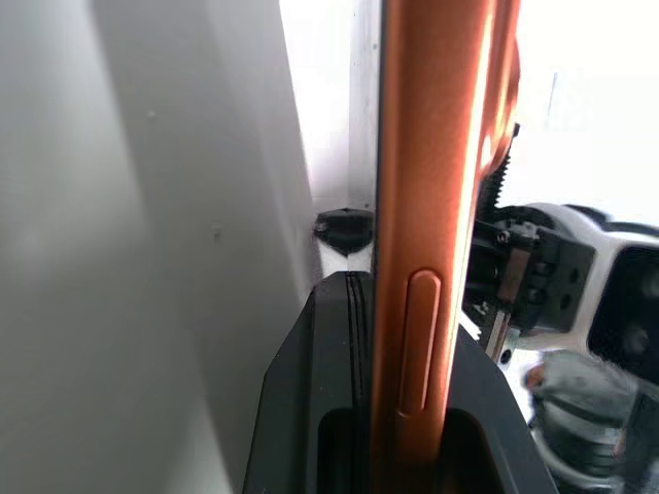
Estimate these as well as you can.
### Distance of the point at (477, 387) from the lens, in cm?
~6.3 cm

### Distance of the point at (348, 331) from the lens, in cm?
~6.8 cm

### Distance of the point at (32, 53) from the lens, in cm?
~6.4 cm

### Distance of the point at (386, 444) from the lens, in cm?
~5.6 cm

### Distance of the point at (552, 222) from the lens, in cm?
~15.4 cm

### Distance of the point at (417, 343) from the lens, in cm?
~5.3 cm

